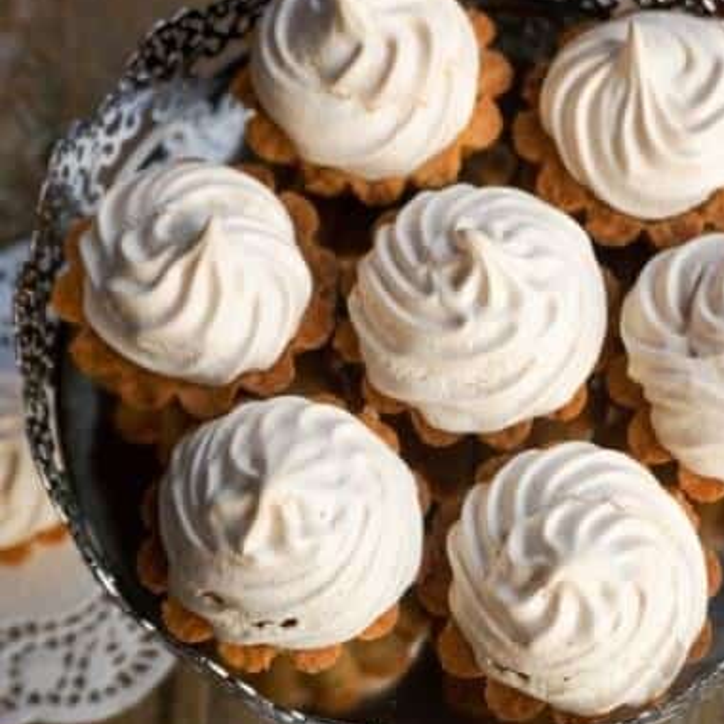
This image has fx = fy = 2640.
(1) Camera-to-baked pastry base at 462,652 range? Use a full sentence.
Solution: The depth of the baked pastry base at 462,652 is 0.604 meters.
(2) Tell me the distance from the camera to the meringue topped tartlet at 282,534. Use a full sentence.
Solution: The depth at the meringue topped tartlet at 282,534 is 0.580 meters.
(3) How much distance separates the camera from the surface at 202,366? Use a full sentence.
Solution: The surface at 202,366 is at a depth of 0.617 meters.
(4) From the camera, how far is the surface at 536,406? Use a full sentence.
Solution: The camera sees the surface at 536,406 at a depth of 0.619 meters.
(5) I need to know: is the surface at 404,143 over 0.3 meters from the camera?
Solution: yes
